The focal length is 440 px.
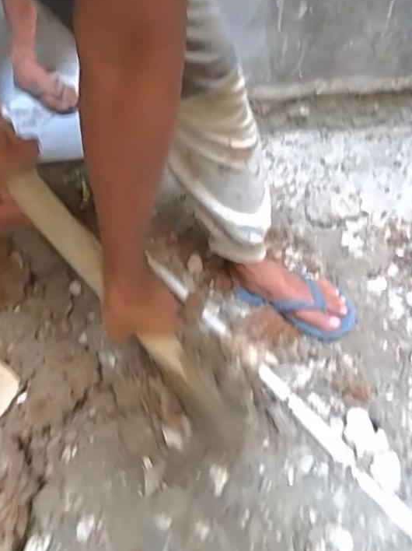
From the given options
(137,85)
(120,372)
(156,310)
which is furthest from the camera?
(120,372)

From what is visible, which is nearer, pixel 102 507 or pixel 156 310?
pixel 156 310

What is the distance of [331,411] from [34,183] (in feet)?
1.845

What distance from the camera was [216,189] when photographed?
0.691 m

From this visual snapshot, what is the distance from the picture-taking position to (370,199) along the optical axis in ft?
3.232

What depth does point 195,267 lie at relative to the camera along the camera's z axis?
0.930 m

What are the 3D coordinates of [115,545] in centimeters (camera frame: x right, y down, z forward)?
(-12.5, 36.9, 62.9)

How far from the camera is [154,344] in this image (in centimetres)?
57.8

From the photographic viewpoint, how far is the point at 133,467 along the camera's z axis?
66.7 cm

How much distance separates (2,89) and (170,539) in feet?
3.639

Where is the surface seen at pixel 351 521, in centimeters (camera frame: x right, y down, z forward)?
(20.0, 33.7, 63.9)

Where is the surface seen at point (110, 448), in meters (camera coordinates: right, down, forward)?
(-0.147, 0.266, 0.697)

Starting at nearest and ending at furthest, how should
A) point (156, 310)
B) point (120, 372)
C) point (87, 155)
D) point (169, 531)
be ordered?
point (87, 155) → point (156, 310) → point (169, 531) → point (120, 372)

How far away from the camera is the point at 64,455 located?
2.277 feet

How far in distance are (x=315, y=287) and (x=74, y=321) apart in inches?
17.94

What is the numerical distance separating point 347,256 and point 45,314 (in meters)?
0.588

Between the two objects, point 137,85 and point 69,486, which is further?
point 69,486

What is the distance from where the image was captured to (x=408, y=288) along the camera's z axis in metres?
0.856

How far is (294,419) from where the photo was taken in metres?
0.708

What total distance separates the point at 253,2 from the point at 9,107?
2.295 ft

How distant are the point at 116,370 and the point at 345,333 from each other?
417 millimetres

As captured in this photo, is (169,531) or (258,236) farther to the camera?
(258,236)

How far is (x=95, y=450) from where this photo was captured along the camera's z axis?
0.699 metres
